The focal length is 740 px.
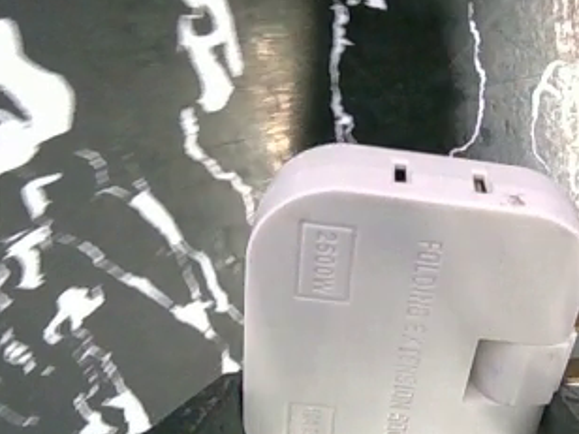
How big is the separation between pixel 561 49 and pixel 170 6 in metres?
0.095

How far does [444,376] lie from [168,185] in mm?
107

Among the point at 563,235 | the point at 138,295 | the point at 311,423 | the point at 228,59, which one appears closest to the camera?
the point at 563,235

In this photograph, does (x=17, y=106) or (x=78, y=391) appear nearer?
(x=17, y=106)

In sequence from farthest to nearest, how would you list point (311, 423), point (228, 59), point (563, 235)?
point (228, 59) → point (311, 423) → point (563, 235)

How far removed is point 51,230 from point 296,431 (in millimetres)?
110

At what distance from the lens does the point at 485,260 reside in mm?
111

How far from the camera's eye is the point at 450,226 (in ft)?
0.357

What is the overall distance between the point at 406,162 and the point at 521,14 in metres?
0.080

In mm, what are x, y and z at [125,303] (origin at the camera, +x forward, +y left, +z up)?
(220, 47, -25)

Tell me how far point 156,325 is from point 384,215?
0.421ft

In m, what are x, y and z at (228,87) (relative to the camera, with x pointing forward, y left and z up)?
(0.193, 0.015, 0.032)

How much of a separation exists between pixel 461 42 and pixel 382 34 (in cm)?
1.9

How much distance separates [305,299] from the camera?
118 millimetres

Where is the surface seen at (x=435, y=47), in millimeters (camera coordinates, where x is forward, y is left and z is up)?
(181, -36, 41)

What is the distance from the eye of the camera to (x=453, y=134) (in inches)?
7.40

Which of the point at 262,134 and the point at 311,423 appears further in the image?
the point at 262,134

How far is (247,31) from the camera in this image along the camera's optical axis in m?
0.187

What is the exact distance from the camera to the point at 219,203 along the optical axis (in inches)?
8.06

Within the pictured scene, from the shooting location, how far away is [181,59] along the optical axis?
0.631 ft

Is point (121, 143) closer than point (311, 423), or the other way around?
point (311, 423)

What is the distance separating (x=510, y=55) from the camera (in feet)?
0.587

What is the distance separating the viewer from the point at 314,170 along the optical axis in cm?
11.5
